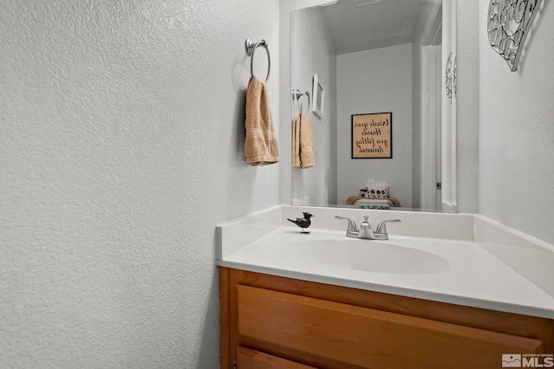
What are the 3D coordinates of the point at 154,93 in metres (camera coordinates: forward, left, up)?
(0.69, 0.30, 0.22)

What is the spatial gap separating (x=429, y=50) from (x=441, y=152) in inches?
18.0

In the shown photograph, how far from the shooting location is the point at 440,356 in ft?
2.25

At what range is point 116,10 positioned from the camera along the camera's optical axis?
1.91ft

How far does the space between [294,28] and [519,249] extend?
1.35 meters

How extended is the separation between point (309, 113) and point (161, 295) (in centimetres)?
110

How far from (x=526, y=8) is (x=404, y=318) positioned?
0.85 metres

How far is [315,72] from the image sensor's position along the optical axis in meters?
1.44

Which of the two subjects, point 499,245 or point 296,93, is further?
point 296,93

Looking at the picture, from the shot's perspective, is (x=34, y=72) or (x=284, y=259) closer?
(x=34, y=72)

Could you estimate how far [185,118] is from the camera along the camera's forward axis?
795 millimetres

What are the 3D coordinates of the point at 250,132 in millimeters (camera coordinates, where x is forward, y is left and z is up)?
(1031, 100, 194)

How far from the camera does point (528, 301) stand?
649 mm

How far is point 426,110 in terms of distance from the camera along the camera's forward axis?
1.26 meters

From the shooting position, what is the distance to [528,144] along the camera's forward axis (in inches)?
29.4

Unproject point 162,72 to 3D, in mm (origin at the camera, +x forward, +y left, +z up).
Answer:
(707, 290, 285)

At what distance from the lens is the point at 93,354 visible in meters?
0.55

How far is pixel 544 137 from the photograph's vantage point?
0.68 meters

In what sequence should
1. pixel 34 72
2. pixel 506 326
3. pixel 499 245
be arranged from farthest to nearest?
pixel 499 245 > pixel 506 326 > pixel 34 72

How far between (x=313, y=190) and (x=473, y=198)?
2.29 feet

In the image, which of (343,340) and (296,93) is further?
(296,93)

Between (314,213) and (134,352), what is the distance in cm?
95

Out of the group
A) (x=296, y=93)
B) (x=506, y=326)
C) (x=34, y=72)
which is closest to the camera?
(x=34, y=72)
